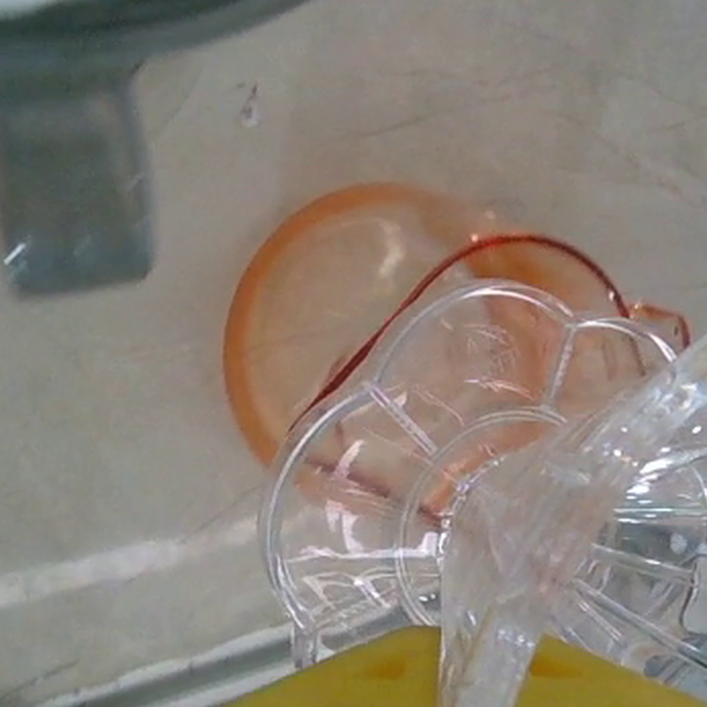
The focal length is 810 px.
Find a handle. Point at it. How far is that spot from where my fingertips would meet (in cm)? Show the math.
Where the fingertips would meet: pixel (461, 672), depth ≈ 9.3 cm
Handle: pixel (60, 131), depth ≈ 21.2 cm
Ahead = object depth − fingertip depth = 21.2 − 9.3 = 11.9 cm
Right of the fingertips ≈ -10.6 cm
Down from the fingertips ≈ -9.8 cm
Straight-line distance = √(ahead² + right² + down²) = √(11.9² + (-10.6)² + (-9.8)²) = 18.7 cm
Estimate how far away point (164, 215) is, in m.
0.228
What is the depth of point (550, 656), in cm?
8.0
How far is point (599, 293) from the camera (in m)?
0.307
